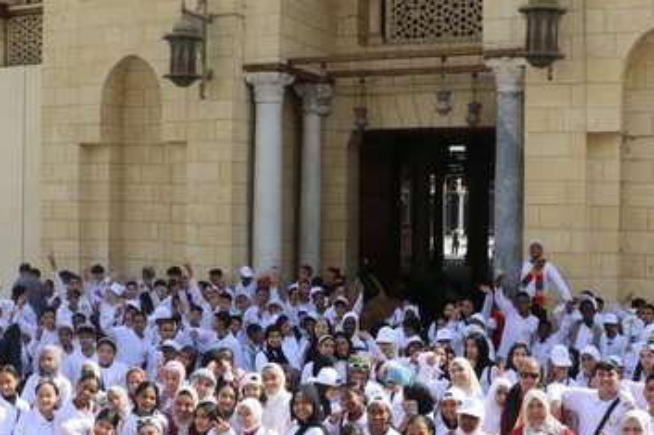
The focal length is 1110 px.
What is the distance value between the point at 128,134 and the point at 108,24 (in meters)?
1.50

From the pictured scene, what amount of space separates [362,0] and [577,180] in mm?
4585

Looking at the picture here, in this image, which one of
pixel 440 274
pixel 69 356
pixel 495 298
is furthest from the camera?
pixel 440 274

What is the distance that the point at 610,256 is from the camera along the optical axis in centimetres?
1225

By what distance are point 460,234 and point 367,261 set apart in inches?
595

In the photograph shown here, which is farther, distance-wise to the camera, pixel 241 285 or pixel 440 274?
pixel 440 274

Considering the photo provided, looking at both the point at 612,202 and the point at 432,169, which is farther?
the point at 432,169

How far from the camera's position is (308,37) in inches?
571

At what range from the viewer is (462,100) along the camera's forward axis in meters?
14.3

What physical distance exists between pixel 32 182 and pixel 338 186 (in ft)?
16.1

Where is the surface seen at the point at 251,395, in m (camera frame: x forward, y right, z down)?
(7.18, -0.50, 1.16)

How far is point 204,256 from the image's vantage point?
14022 millimetres

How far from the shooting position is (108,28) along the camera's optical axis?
14670mm

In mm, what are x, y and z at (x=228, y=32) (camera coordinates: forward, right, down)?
(13941, -1238, -2332)

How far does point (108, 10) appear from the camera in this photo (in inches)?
579

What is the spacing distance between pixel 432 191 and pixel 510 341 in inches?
251

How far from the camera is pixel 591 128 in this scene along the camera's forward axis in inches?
479

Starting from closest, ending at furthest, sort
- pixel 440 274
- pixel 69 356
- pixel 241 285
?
pixel 69 356 < pixel 241 285 < pixel 440 274

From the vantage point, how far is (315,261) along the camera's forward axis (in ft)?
48.0

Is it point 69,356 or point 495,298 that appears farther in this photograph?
point 495,298

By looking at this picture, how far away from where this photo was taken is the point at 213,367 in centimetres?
810

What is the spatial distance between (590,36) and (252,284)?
4.90 metres

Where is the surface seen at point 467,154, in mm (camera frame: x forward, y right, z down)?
(15917, 2015, -901)
